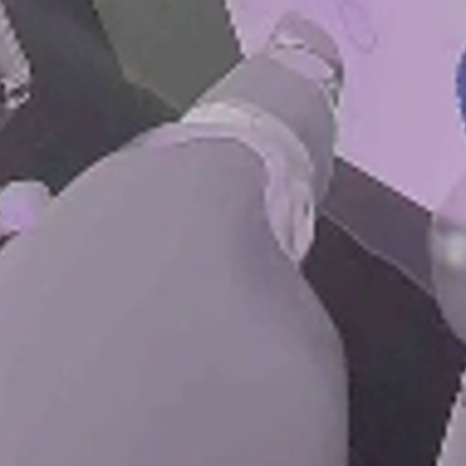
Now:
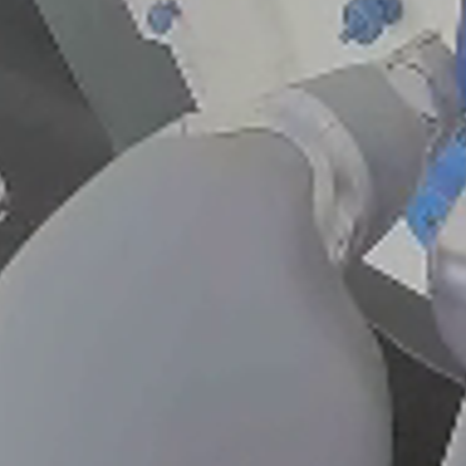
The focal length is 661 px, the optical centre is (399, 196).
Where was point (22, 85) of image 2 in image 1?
[28, 0]
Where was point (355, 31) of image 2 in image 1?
out of view
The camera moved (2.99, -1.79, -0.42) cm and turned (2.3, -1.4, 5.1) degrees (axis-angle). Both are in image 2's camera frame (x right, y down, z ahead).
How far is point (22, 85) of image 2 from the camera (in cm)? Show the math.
In image 1: (28, 0)
Lens distortion: too large to triangulate
Depth ≈ 108.1 cm
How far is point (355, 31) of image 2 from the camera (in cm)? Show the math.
In image 1: out of view, so can't triangulate
Depth ≈ 21.1 cm
